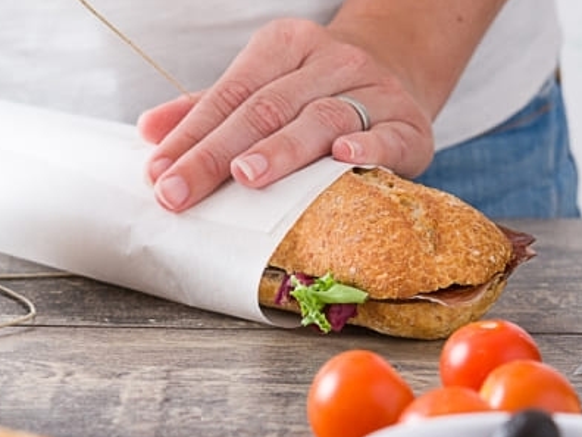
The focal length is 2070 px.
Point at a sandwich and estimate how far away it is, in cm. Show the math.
Pixel: (391, 259)
Endpoints: (268, 265), (532, 253)
Size in the image = sqrt((532 - 268)**2 + (265 - 253)**2) = 264 px
True size ~ 13.5 cm
Depth = focal length * true size / size in the image = 2070 * 13.5 / 264 = 105.9 cm
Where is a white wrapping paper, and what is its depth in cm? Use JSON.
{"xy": [116, 208], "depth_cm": 114.7}
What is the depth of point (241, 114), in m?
1.145
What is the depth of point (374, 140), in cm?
113.5
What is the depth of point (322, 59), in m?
1.181
